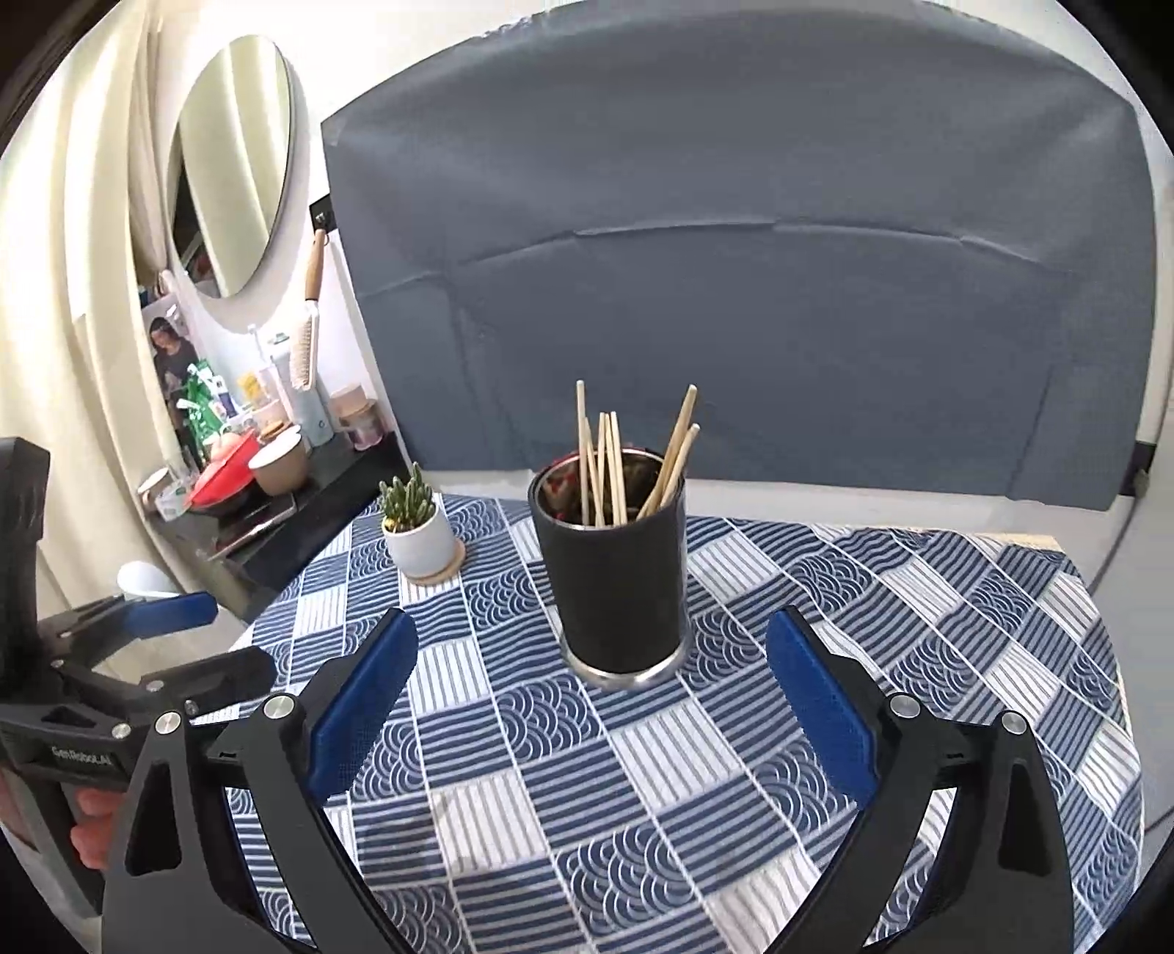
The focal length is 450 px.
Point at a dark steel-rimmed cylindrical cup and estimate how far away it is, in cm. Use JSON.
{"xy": [617, 581], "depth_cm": 28.3}
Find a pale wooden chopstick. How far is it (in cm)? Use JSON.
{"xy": [687, 445], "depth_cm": 28.4}
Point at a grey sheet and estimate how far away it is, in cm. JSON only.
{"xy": [878, 223], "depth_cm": 31.7}
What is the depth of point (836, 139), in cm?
28.5
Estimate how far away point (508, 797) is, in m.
0.269
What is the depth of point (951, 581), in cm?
34.0
